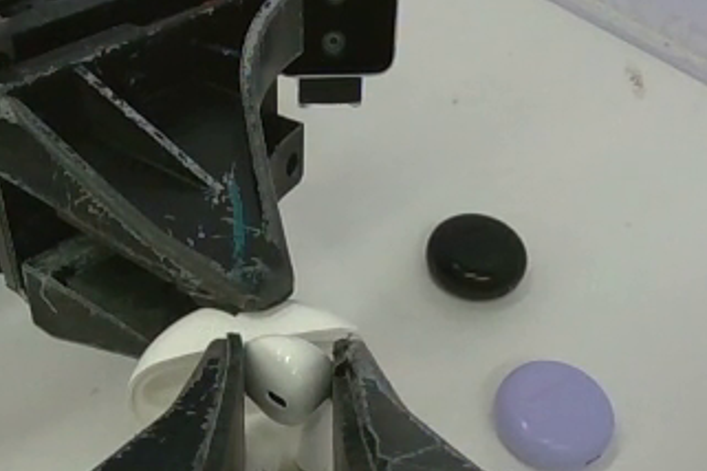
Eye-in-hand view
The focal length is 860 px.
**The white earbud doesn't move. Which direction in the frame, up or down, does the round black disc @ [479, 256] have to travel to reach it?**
down

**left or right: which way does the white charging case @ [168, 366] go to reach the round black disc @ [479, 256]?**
right

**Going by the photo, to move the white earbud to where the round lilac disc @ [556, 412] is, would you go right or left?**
right

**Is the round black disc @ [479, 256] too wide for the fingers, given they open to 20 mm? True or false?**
True

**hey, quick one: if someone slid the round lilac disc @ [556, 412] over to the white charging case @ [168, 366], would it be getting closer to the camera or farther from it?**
closer

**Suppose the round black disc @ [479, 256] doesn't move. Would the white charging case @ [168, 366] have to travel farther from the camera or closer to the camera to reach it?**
farther

